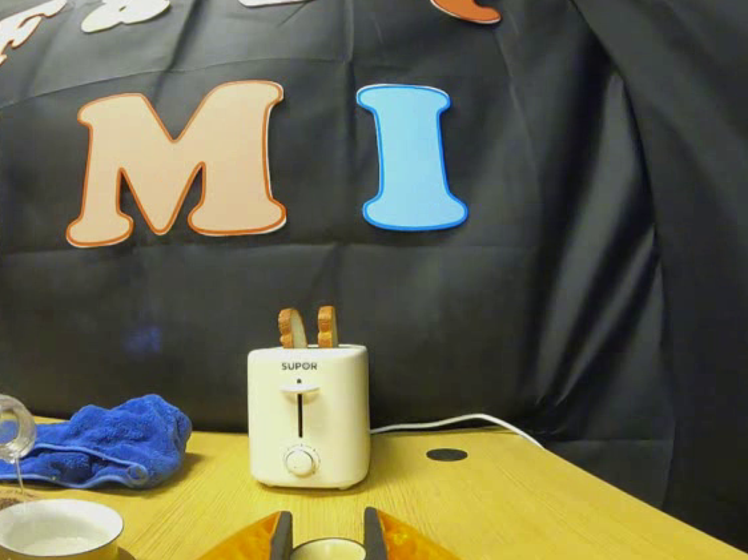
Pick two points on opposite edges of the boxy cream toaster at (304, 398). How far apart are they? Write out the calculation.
Actual size ≈ 13.0 cm
Opposite edges: (248, 398), (368, 398)
Apparent size = 368 − 248 = 120 px
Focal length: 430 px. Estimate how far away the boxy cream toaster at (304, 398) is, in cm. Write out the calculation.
Depth = focal length × actual size ÷ apparent size = 430 × 13.0 ÷ 120 = 46.6 cm
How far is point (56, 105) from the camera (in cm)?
62.5
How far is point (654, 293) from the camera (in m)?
0.60
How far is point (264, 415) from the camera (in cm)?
45.1
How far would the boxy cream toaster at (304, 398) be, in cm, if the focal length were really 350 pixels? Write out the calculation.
Depth = focal length × actual size ÷ apparent size = 350 × 13.0 ÷ 120 = 37.9 cm
